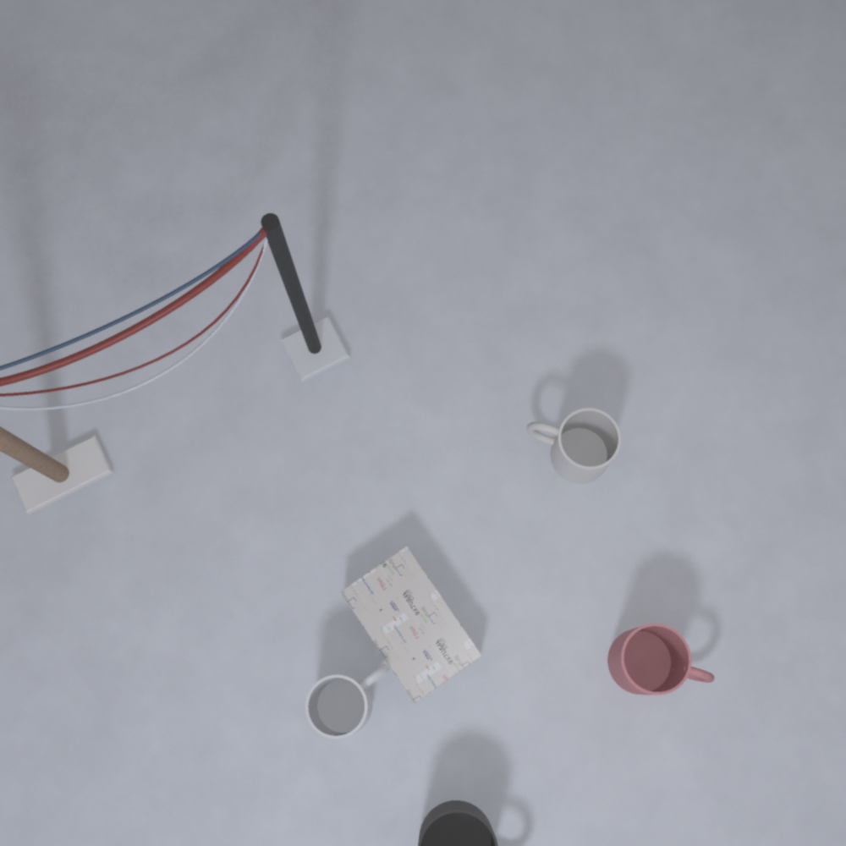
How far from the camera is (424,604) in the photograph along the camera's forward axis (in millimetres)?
1351

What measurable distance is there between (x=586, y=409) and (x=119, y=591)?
23.62 inches

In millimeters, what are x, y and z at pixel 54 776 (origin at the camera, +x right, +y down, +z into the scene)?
(-430, 412, 1369)

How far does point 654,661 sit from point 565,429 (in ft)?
0.968

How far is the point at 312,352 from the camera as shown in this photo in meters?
1.458

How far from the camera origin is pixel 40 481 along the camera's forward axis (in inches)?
56.38

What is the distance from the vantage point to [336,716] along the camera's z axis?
4.516ft

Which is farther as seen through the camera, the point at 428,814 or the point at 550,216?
the point at 550,216

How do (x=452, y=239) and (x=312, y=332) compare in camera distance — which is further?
(x=452, y=239)

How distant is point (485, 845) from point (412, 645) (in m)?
0.244

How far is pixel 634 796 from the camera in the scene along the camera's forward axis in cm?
135.6

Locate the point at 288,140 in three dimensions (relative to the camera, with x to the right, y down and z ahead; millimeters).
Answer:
(-177, -372, 1546)

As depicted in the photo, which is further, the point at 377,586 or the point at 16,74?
the point at 16,74

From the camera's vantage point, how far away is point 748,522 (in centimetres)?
142.6

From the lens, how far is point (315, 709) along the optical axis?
4.435ft

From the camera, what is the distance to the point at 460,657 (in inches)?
52.64

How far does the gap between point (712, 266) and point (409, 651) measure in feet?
2.043
